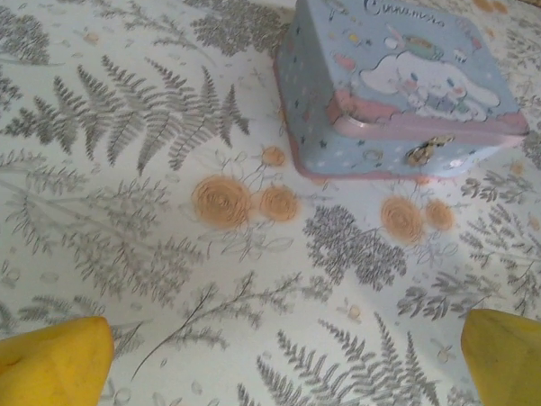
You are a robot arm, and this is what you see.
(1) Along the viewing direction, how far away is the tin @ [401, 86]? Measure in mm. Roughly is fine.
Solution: 234 millimeters
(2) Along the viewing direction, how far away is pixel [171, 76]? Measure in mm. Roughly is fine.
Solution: 271 millimeters
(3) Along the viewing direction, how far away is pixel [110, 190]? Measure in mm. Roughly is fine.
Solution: 219 millimeters
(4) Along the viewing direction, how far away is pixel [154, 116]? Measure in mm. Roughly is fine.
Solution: 251 millimeters
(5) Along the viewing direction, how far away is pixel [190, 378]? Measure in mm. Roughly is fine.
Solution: 189 millimeters
